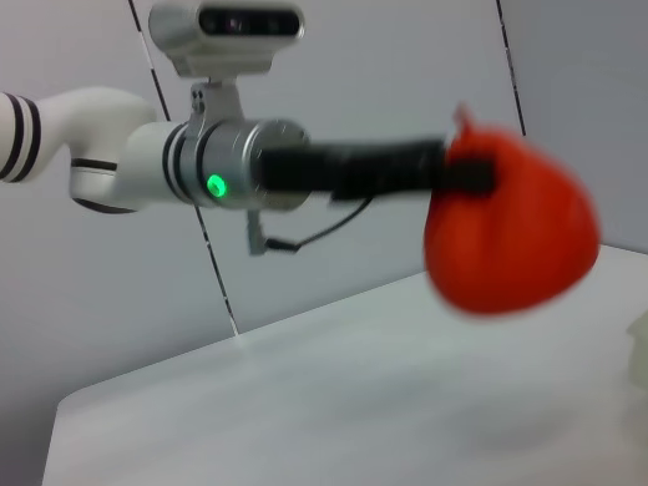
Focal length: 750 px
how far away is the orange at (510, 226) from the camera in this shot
0.376 m

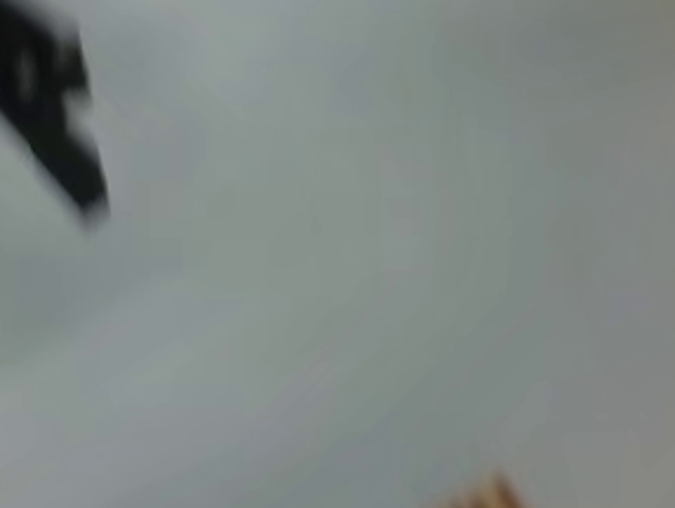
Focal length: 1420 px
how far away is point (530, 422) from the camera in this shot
0.353 m

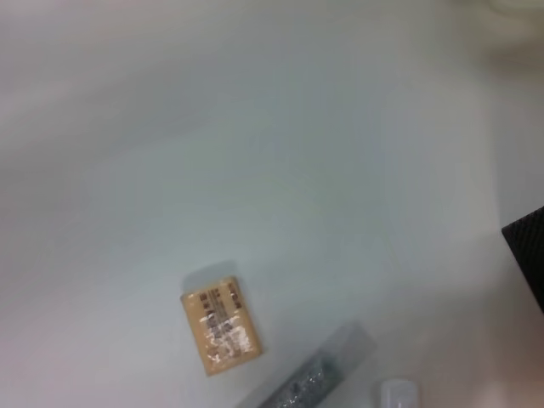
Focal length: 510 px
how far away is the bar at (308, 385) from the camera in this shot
0.190 m

